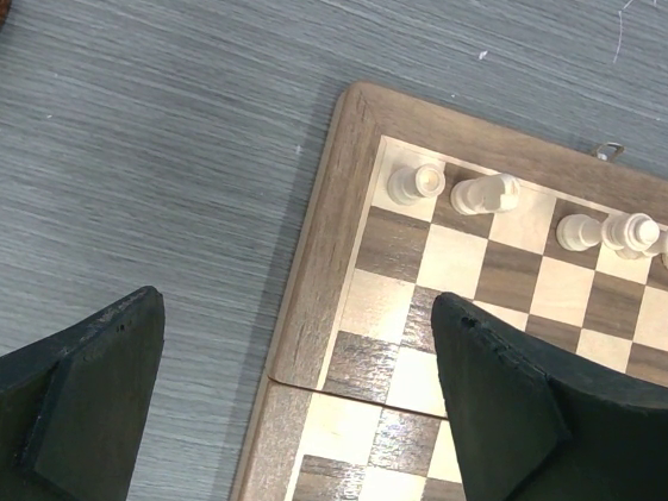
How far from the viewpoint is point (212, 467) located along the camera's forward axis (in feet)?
0.821

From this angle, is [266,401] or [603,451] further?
[266,401]

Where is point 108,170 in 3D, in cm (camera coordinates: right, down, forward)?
(-10.6, -3.8, 23.6)

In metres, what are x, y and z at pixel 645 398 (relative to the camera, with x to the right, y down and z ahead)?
(0.042, 0.020, 0.071)

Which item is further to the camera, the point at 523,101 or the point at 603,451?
the point at 523,101

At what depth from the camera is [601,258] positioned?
0.874ft

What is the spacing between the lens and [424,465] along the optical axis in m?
0.247

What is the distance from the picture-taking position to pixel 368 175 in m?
0.238

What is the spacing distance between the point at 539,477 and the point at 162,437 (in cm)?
20.5

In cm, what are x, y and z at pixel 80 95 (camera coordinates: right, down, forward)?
(-11.8, -7.2, 23.2)

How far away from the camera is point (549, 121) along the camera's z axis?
28.6cm

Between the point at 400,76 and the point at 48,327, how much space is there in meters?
0.212

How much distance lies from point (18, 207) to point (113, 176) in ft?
0.147

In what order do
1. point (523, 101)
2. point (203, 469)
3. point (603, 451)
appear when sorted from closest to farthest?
point (603, 451)
point (203, 469)
point (523, 101)

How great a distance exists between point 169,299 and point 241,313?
35 millimetres

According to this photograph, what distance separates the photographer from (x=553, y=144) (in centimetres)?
25.9

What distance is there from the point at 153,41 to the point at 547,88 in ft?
0.682

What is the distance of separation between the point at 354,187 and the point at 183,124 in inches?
3.44

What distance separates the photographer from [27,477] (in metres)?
0.075

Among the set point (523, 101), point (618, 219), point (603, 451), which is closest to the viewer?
point (603, 451)

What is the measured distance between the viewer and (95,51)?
23.3 centimetres

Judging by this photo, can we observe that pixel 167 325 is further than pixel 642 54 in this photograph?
No

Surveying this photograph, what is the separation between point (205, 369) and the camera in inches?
9.78
